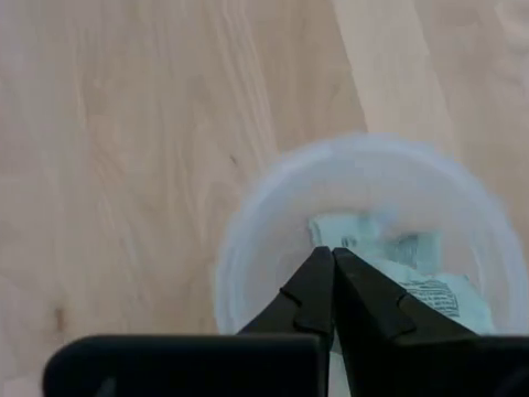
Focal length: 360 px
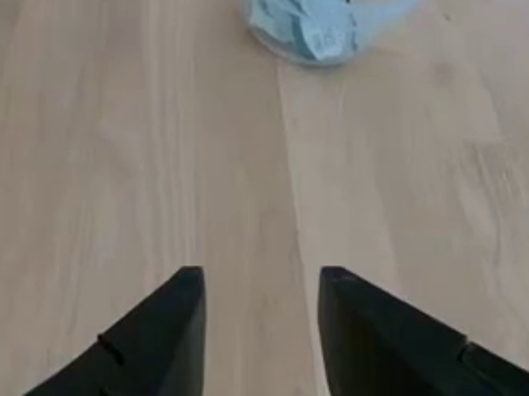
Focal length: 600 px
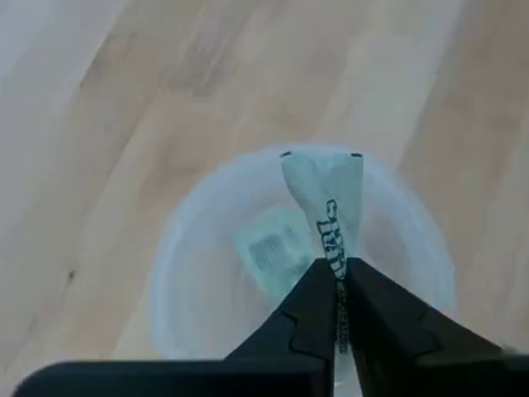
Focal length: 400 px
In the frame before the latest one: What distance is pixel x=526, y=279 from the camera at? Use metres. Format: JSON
{"answer_m": 0.308}
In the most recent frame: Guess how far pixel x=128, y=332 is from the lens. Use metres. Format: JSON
{"answer_m": 0.203}
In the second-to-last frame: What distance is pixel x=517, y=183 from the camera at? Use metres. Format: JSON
{"answer_m": 0.347}
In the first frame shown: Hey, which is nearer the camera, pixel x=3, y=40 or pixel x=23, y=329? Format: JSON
{"answer": "pixel x=23, y=329"}
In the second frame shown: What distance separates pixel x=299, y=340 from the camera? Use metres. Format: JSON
{"answer_m": 0.246}
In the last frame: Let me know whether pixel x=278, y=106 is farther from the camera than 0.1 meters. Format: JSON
{"answer": true}
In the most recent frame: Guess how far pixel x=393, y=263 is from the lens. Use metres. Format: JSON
{"answer_m": 0.186}
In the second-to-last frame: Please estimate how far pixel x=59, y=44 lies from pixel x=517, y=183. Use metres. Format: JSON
{"answer_m": 0.259}
